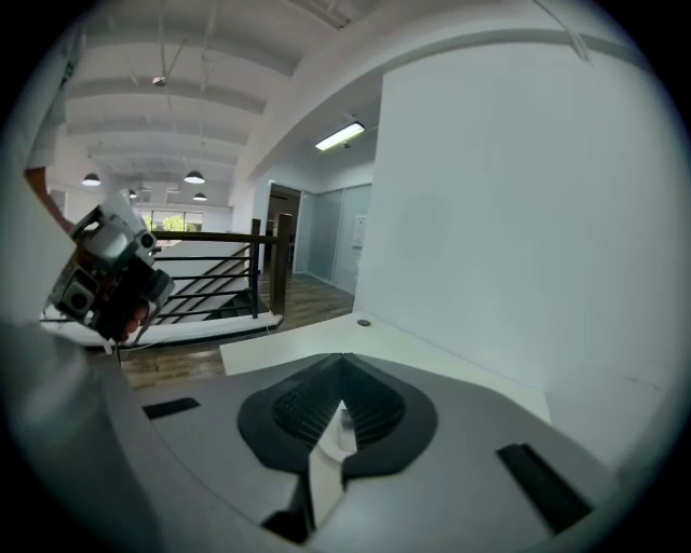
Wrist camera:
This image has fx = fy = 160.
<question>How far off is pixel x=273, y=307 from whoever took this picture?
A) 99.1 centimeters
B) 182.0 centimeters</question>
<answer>B) 182.0 centimeters</answer>
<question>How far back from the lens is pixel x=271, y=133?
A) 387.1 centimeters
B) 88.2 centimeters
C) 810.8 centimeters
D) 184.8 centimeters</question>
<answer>D) 184.8 centimeters</answer>
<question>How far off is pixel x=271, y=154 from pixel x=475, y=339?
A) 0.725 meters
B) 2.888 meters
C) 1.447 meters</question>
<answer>B) 2.888 meters</answer>
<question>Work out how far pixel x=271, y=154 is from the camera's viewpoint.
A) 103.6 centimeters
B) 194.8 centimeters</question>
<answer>B) 194.8 centimeters</answer>
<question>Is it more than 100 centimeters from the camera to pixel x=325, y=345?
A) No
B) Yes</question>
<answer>A) No</answer>
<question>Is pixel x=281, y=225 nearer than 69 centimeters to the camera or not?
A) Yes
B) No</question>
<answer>B) No</answer>
